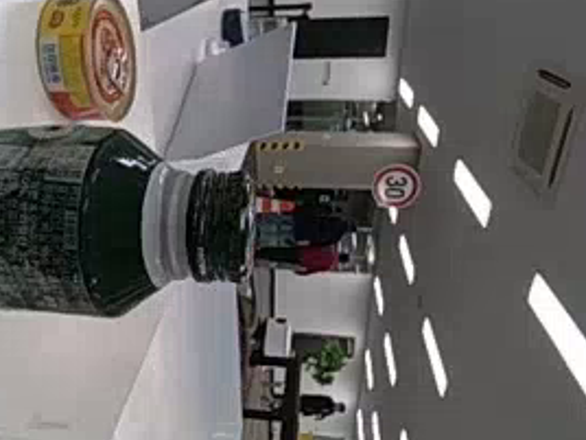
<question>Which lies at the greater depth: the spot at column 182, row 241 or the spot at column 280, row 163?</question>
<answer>The spot at column 280, row 163 is more distant.</answer>
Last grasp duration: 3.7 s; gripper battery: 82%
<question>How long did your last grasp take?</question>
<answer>3.7 seconds</answer>
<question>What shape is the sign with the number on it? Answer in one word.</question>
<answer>Round</answer>
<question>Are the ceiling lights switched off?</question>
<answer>No, they're on.</answer>
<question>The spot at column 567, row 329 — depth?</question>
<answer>Approximately 3.55 m.</answer>
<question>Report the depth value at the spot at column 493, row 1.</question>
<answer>It's 5.43 m away.</answer>
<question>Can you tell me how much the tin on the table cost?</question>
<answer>No, I can't tell its price.</answer>
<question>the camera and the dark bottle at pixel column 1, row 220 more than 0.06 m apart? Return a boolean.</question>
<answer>true</answer>
